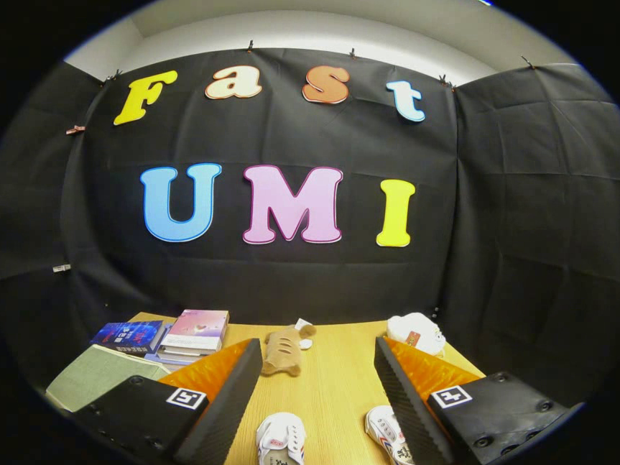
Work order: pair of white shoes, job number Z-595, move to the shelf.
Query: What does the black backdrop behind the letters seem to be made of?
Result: Fabric
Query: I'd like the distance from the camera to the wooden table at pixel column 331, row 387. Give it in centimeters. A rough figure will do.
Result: 45 cm
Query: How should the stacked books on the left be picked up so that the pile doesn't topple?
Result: One at a time, from the top
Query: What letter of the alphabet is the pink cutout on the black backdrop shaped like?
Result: The letter M
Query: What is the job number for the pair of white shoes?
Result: Z-595
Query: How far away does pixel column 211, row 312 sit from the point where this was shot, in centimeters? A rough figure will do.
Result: 67 cm
